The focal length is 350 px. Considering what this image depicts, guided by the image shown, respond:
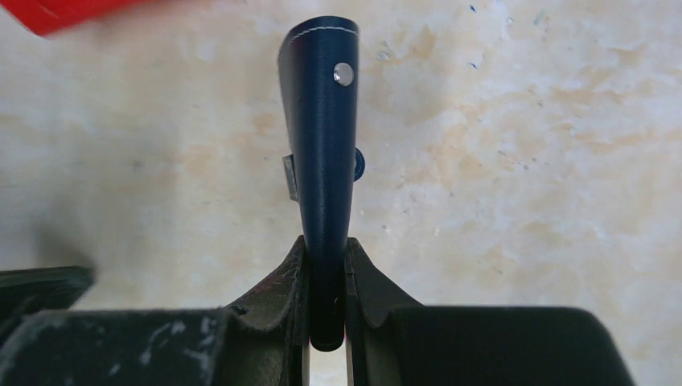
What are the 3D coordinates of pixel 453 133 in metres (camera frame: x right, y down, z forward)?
(0.074, -0.041, 0.229)

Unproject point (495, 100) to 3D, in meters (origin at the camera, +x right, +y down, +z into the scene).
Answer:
(0.101, -0.063, 0.228)

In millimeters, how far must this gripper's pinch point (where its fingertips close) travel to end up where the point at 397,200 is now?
96

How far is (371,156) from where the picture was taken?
0.747 feet

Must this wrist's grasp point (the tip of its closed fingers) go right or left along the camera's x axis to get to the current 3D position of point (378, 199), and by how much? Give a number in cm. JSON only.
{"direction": "right", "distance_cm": 2.9}

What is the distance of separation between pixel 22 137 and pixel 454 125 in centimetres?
27.0

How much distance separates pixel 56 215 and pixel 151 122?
0.086 m

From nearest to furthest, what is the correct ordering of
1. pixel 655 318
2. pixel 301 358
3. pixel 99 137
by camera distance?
pixel 301 358 < pixel 99 137 < pixel 655 318

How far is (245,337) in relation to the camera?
42 mm

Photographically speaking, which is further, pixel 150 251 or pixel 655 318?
pixel 655 318

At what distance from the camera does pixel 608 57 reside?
0.750 ft

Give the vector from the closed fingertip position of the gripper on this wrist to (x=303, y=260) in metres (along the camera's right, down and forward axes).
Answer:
(-0.008, 0.001, -0.035)

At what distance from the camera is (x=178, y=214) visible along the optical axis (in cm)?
22.5

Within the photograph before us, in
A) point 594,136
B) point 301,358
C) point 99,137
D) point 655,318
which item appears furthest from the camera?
point 655,318

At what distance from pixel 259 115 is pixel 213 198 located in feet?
0.200

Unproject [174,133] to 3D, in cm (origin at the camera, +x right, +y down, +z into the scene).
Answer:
(-10.4, -3.9, 21.6)

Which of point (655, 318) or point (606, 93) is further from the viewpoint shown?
point (655, 318)

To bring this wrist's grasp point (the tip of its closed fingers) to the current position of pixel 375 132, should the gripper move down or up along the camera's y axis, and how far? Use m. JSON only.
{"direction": "up", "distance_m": 0.061}

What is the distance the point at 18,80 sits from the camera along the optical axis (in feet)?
0.671

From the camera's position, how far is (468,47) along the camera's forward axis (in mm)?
221

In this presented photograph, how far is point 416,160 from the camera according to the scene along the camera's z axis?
0.230 meters

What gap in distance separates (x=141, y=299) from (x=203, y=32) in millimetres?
178

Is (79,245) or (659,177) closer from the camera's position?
(79,245)

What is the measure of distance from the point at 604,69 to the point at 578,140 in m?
0.049

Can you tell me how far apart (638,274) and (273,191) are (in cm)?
27.6

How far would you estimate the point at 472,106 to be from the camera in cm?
22.7

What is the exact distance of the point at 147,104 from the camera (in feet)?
0.696
